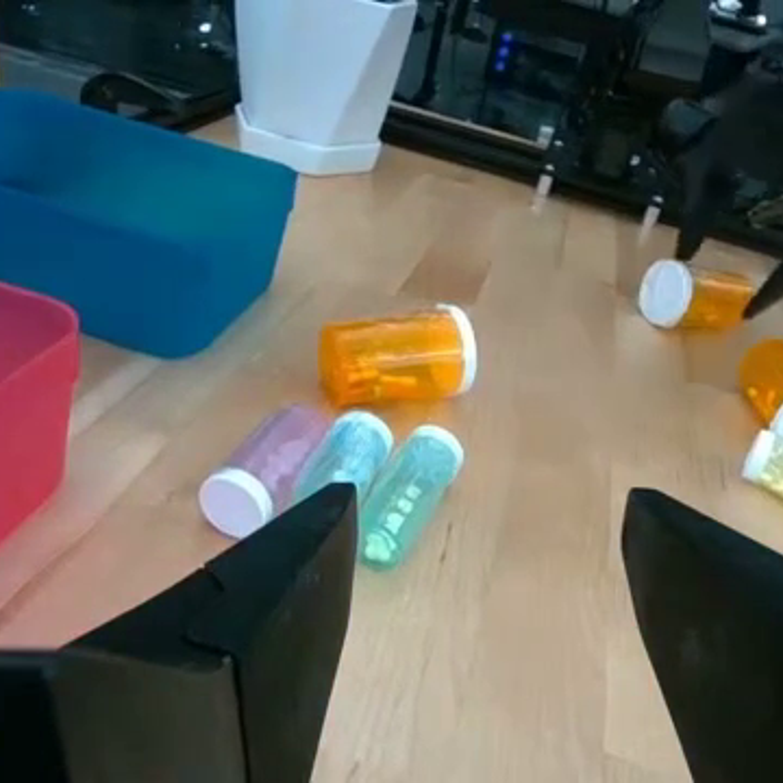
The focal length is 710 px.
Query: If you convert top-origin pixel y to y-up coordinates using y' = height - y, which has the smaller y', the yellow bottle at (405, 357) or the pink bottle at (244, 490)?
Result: the pink bottle
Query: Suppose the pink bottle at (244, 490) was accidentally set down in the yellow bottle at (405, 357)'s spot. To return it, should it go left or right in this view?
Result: left
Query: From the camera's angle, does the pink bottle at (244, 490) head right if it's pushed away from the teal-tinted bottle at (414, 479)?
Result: no
